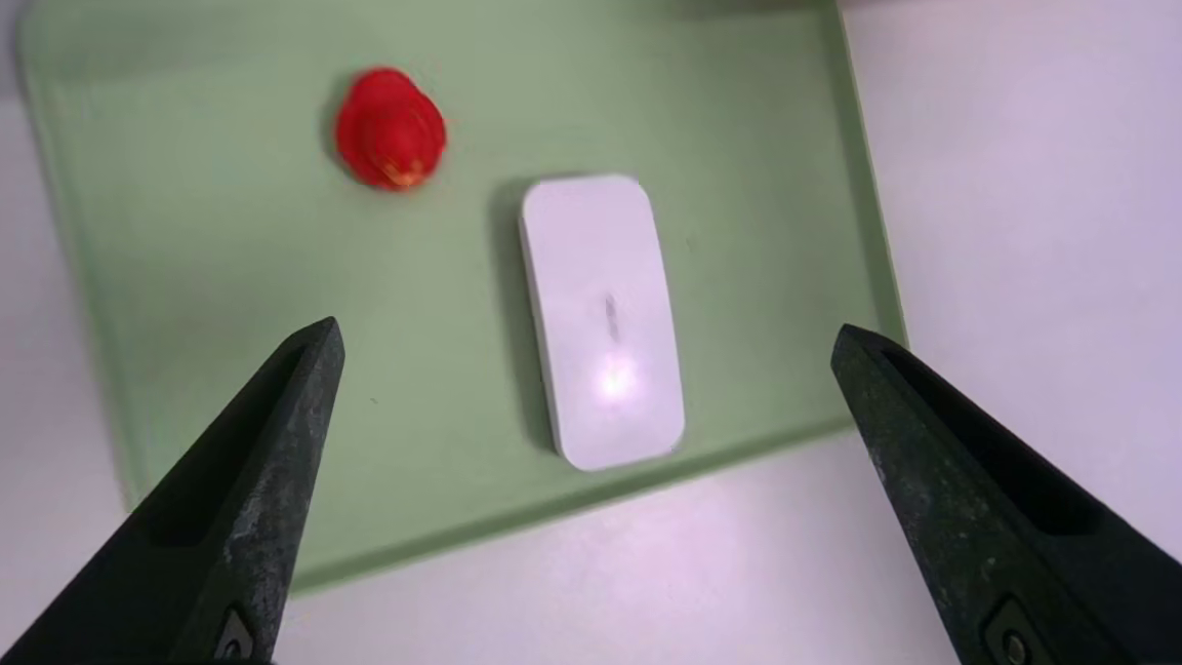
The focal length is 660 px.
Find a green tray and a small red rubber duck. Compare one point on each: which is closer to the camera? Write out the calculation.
Green tray: pixel (679, 86), depth ≈ 33.8 cm
Small red rubber duck: pixel (392, 122), depth ≈ 26.0 cm
Depths: 26.0 < 33.8
Closer to the camera: small red rubber duck
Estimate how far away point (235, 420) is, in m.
0.094
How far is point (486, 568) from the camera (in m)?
0.307
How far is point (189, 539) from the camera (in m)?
0.077
